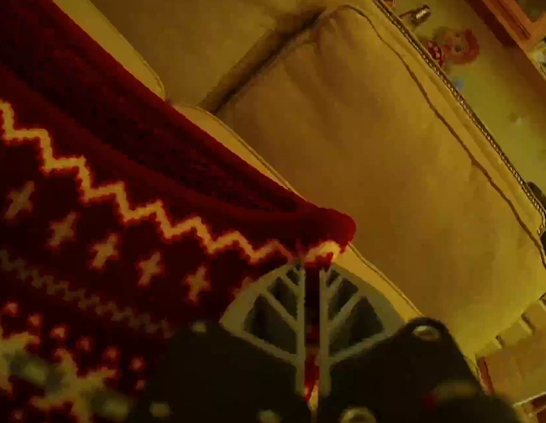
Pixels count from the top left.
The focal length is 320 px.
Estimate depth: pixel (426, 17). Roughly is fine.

Its depth is about 60in.

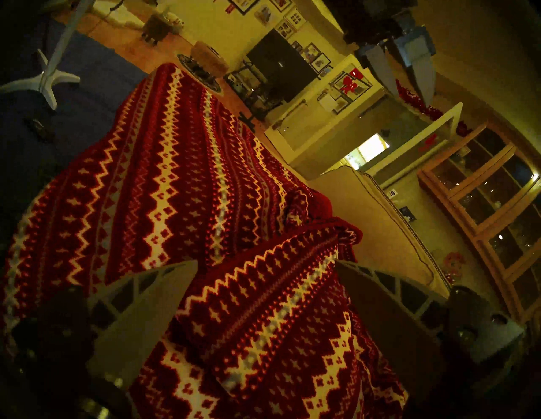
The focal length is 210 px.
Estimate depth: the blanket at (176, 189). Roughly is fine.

Its depth is about 9in.

